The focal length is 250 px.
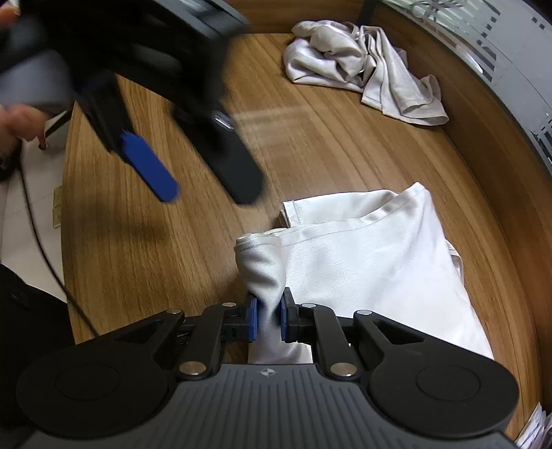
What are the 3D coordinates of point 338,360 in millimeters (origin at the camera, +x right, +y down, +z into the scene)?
(19, 33, 60)

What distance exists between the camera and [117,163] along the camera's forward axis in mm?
253

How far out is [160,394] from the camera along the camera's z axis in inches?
1.74

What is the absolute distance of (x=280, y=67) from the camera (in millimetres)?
356

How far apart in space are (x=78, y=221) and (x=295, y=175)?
0.794 ft

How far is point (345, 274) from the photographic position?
173mm

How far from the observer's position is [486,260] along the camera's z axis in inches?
10.55

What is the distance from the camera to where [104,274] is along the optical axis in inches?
7.97

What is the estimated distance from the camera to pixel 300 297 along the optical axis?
16.4 centimetres

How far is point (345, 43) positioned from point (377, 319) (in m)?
0.406

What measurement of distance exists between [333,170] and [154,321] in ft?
0.835

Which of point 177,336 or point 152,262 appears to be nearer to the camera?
point 177,336

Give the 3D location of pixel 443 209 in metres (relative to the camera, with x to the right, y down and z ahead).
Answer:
(0.238, -0.032, 0.287)

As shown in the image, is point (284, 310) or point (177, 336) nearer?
point (177, 336)

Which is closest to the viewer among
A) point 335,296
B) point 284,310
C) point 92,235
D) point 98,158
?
point 284,310

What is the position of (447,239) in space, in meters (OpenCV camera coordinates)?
(0.232, 0.007, 0.270)

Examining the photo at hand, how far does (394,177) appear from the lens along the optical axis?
0.960 feet

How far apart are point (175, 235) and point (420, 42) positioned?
547 millimetres

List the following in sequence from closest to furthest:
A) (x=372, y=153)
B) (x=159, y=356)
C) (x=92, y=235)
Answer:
(x=159, y=356) < (x=92, y=235) < (x=372, y=153)

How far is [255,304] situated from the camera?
114 mm

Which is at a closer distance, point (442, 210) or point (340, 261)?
point (340, 261)

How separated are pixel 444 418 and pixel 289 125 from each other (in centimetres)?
32.1

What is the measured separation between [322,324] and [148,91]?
0.382 metres
